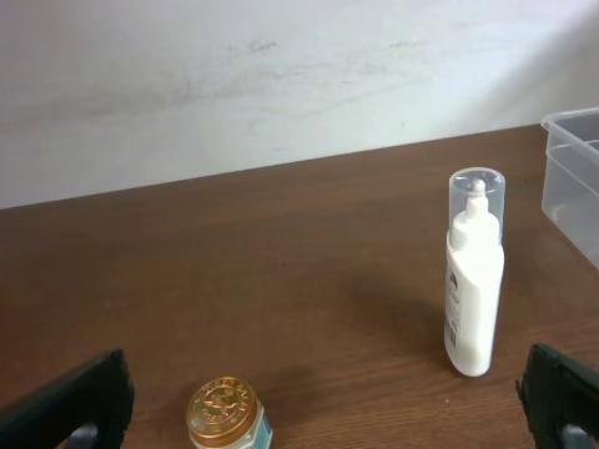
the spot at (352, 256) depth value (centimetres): 40.5
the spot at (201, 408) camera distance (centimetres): 22.9
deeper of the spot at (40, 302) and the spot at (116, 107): spot at (116, 107)
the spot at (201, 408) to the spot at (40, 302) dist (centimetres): 29.8
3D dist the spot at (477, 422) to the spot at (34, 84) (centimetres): 65.5
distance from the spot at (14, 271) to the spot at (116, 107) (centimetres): 25.0
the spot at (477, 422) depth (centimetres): 24.2
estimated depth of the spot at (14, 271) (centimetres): 50.1
